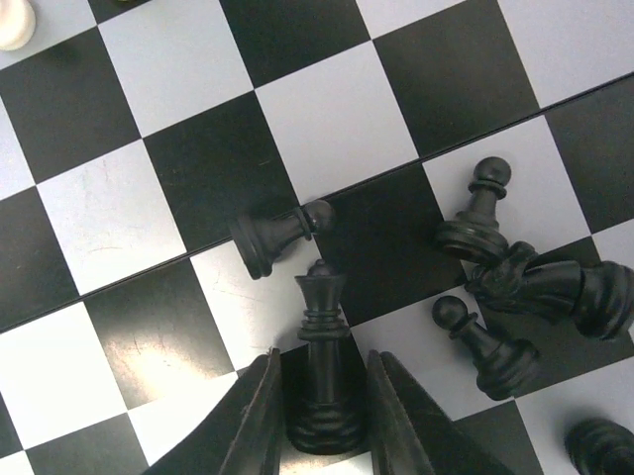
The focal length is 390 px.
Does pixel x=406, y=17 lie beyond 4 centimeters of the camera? yep
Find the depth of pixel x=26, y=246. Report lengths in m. ~0.102 meters
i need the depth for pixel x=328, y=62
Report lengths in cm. ~9.6 centimeters
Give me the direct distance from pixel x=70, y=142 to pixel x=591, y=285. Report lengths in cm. ~12.9 centimeters
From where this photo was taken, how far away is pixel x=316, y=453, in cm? ~8.8 centimeters
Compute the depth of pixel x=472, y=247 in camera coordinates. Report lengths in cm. ~8.6 centimeters
